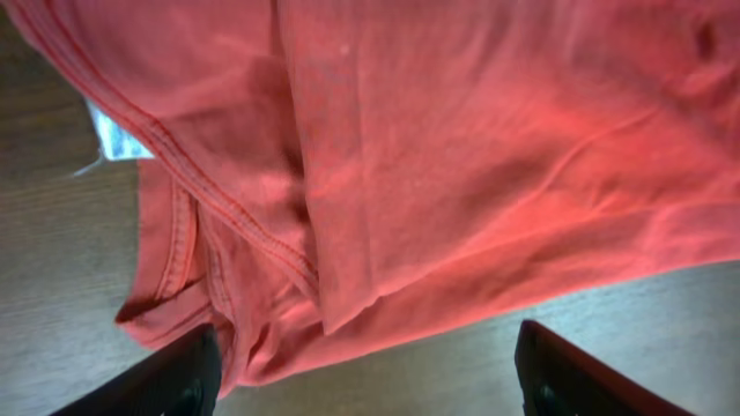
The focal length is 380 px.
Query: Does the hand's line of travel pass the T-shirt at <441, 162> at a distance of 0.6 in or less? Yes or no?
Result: No
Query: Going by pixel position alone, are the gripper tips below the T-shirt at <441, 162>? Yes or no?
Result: Yes
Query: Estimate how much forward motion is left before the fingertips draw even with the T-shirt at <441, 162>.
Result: Approx. 80 mm
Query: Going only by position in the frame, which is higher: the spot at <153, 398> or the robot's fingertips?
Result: The robot's fingertips
